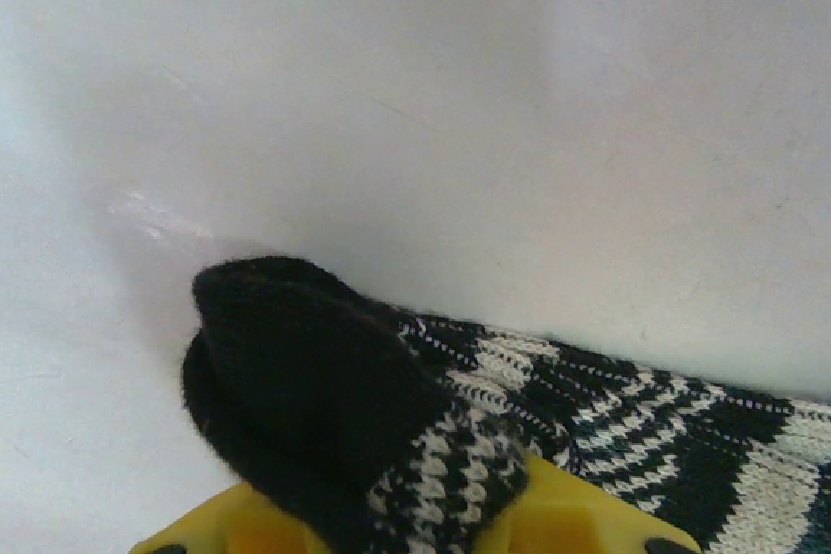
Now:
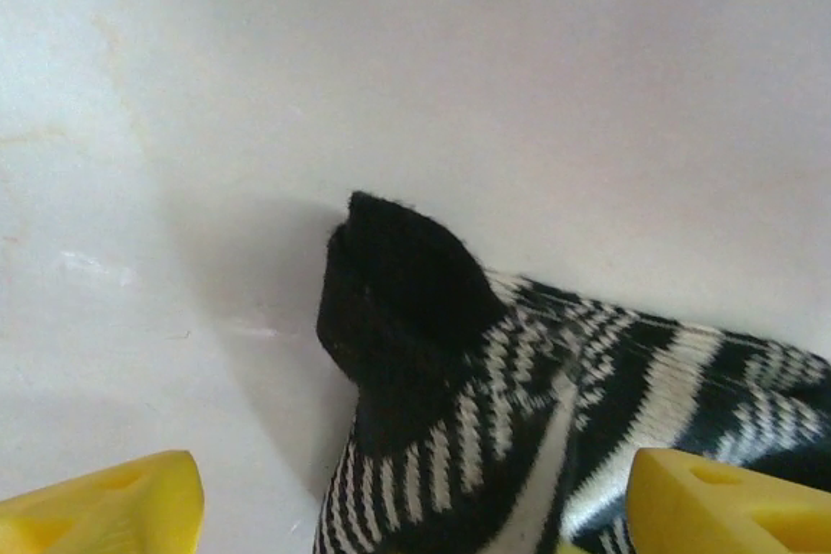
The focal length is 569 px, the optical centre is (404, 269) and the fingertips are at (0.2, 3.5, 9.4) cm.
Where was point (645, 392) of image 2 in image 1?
[733, 504]
